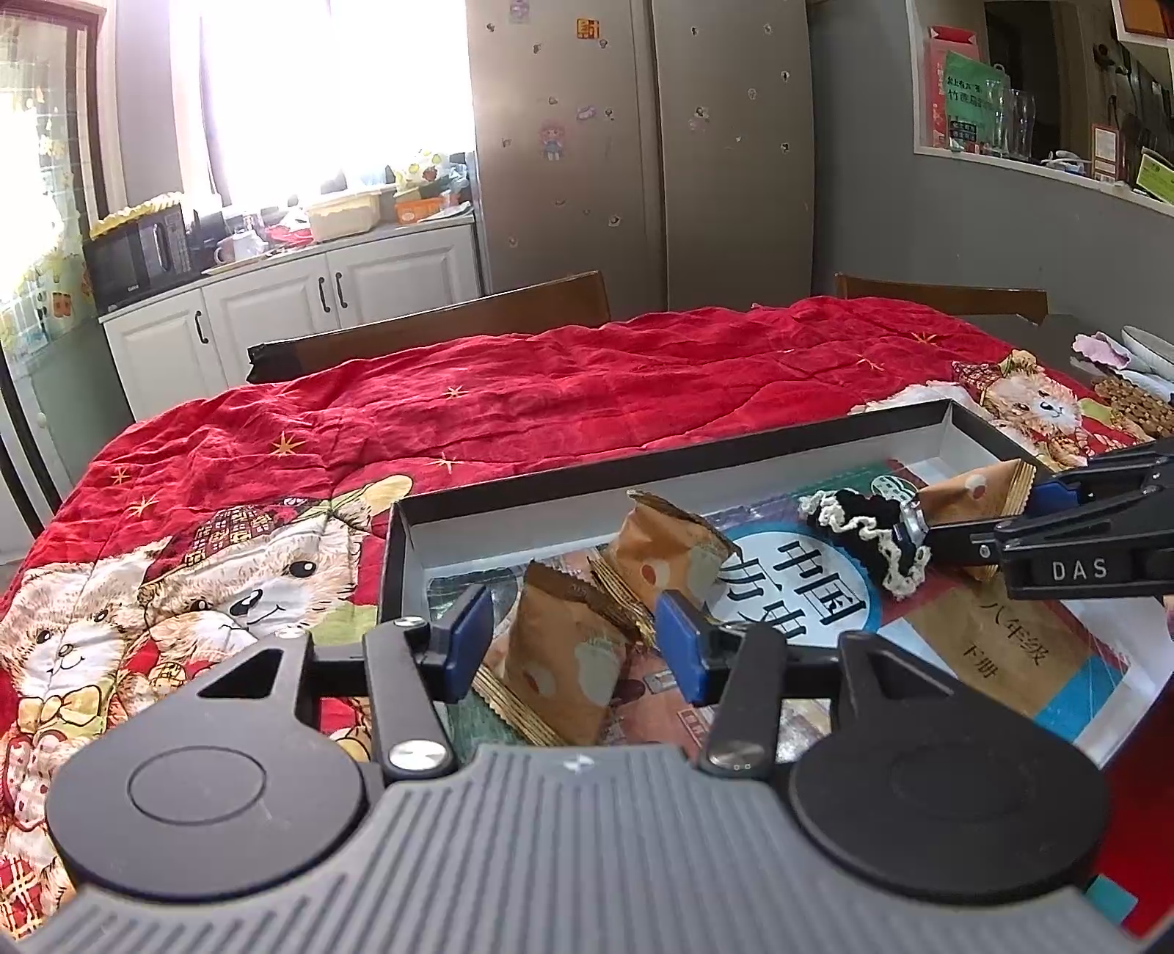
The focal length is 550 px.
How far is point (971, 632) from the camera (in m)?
0.18
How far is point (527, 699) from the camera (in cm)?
16.2
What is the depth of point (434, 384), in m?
0.41
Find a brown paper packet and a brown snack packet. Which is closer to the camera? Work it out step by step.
Brown paper packet: pixel (564, 654), depth ≈ 15.8 cm
Brown snack packet: pixel (662, 548), depth ≈ 19.4 cm
Compare the depths: 15.8 < 19.4
Closer: brown paper packet
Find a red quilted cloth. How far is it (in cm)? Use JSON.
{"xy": [258, 465], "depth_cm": 33.4}
